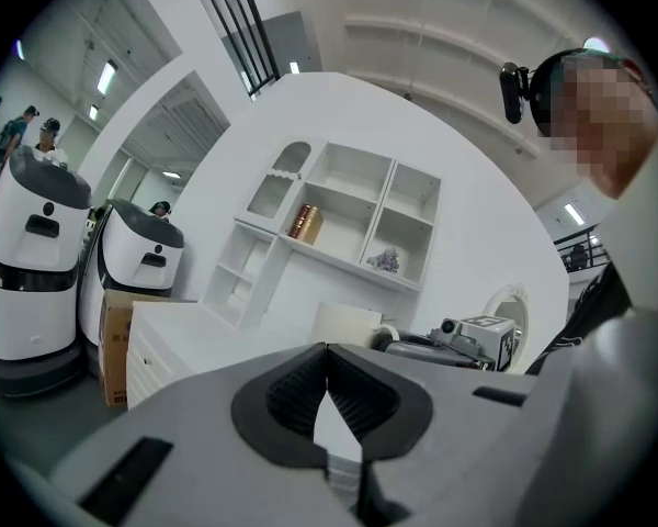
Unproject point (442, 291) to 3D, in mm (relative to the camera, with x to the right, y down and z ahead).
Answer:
(674, 165, 873)

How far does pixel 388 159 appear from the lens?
0.81 meters

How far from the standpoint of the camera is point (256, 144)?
1.25 meters

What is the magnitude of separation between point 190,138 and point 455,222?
13.539ft

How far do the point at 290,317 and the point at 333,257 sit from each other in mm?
463

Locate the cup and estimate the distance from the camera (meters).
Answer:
[348, 321], 0.165 meters

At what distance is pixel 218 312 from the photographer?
2.470ft

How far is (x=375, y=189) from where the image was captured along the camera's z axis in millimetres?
1019

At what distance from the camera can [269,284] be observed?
0.85 m

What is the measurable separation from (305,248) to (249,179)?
2.853 ft

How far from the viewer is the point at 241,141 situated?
4.234 feet

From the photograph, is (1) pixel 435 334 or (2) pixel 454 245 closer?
(1) pixel 435 334

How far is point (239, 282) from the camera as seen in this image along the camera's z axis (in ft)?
3.23

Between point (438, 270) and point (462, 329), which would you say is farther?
point (438, 270)

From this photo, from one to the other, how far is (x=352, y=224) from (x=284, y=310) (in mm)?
655

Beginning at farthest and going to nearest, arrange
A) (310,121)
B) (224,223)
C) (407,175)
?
1. (310,121)
2. (224,223)
3. (407,175)

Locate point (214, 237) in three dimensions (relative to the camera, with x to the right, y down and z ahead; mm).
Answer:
(-859, -196, 1081)

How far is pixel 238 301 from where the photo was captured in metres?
0.96
